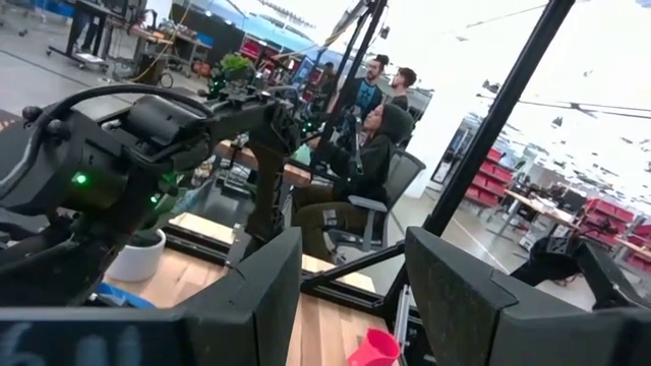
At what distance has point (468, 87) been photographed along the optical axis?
4.503 meters

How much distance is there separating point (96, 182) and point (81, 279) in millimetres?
82

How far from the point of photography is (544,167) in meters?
4.710

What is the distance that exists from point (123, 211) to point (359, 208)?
193.5cm

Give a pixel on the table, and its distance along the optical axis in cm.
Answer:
[328, 322], 74.7 cm

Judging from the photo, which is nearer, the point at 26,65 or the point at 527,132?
the point at 26,65

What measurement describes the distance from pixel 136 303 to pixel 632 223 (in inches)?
220.67

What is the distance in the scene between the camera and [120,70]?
15.558ft

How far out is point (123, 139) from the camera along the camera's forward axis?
0.965ft

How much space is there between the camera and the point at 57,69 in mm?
4266

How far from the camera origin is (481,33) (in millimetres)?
4089

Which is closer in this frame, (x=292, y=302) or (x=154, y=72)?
(x=292, y=302)

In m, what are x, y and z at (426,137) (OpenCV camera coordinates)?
(1.424, -0.691, 4.735)

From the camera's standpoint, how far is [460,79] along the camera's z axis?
451.0 centimetres

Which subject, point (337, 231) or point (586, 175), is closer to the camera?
point (337, 231)

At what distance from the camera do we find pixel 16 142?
22.6 cm

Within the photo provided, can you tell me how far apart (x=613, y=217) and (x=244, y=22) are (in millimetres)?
5740

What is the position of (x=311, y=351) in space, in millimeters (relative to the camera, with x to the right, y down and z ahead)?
(-31, 326, 648)
